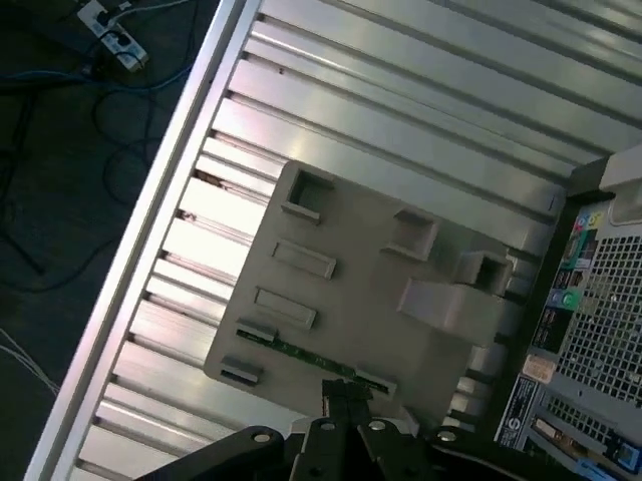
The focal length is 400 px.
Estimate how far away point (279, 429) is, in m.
0.356
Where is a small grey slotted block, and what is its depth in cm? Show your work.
Pixel: (457, 310)
Edge pixels: (443, 331), (461, 284)
Size in pixels = sqrt((461 - 443)^2 + (331 - 284)^2) = 50 px
True size ≈ 2.8 cm
Distance = focal length * true size / size in pixels = 400 * 2.8 / 50 = 22.4 cm
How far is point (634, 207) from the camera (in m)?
0.290
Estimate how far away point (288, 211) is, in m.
0.342
